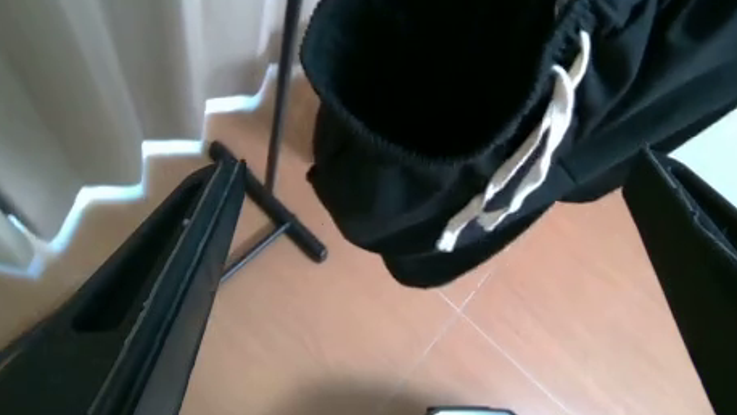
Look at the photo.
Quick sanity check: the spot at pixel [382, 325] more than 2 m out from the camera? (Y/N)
N
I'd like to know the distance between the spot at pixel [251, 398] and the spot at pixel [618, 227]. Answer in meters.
approximately 1.14 m
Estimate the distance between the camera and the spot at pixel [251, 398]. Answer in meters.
approximately 1.14 m
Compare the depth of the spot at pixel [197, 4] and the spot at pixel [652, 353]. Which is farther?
the spot at pixel [652, 353]
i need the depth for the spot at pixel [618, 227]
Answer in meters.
approximately 1.54 m
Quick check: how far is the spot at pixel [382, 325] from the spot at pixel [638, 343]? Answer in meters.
approximately 0.71 m
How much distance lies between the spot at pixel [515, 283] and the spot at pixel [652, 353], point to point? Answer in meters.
approximately 0.42 m
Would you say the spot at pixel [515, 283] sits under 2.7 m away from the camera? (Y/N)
Y
